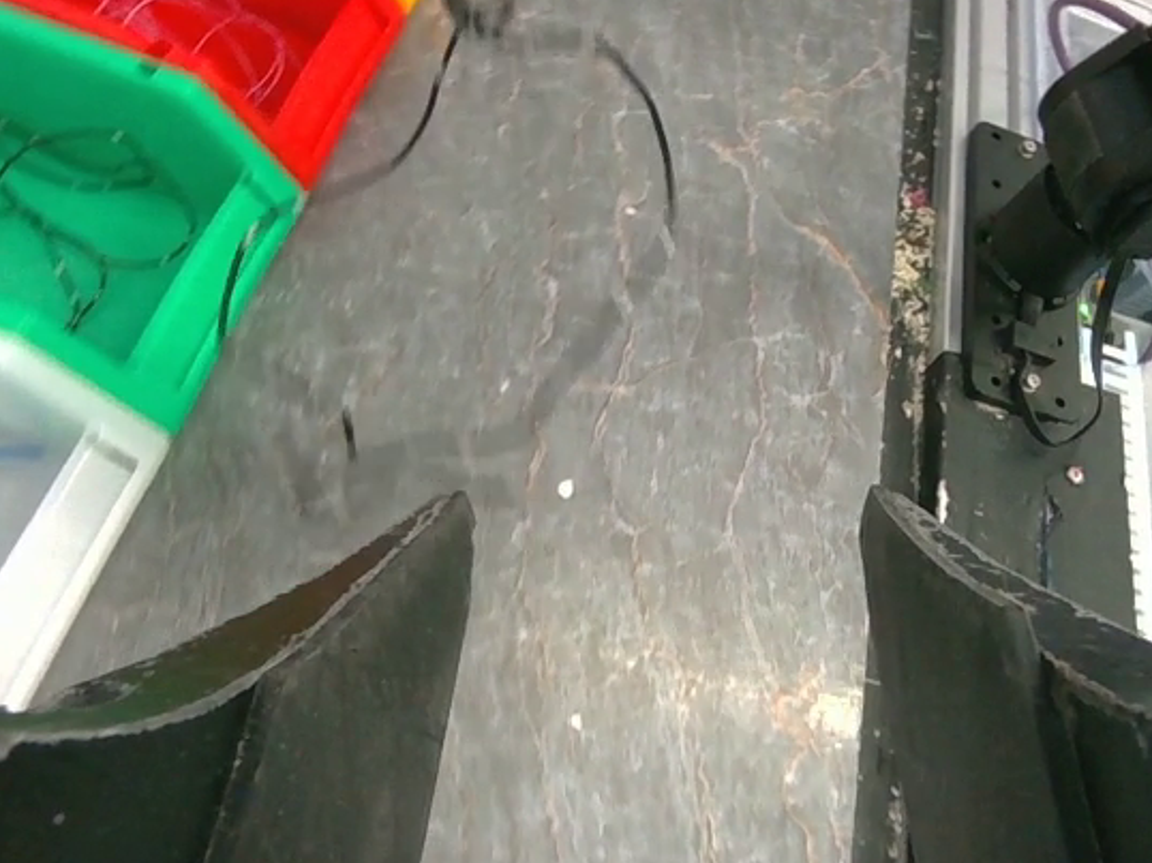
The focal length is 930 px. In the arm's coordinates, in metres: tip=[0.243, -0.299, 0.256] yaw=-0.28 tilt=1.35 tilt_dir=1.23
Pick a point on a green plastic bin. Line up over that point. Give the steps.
Green plastic bin: at (11, 172)
Going straight down, the gripper lands at: (513, 720)
Error right in the image: about -0.231 m
Error up in the image: about 0.210 m
Image right, in the arm's axes = (cos(yaw), sin(yaw)) = (cos(-0.28), sin(-0.28)) = (0.961, -0.276)
Image up, in the arm's axes = (-sin(yaw), cos(yaw)) = (0.276, 0.961)
Move = error right * image right + error up * image up = -0.231 * (0.961, -0.276) + 0.210 * (0.276, 0.961) = (-0.164, 0.266) m
Goal = tip + move = (0.243, -0.299) + (-0.164, 0.266) = (0.079, -0.033) m
Distance to move = sqrt((-0.164)^2 + 0.266^2) = 0.312 m
Lined up already (within 0.02 m)? 0.312 >= 0.02, so no
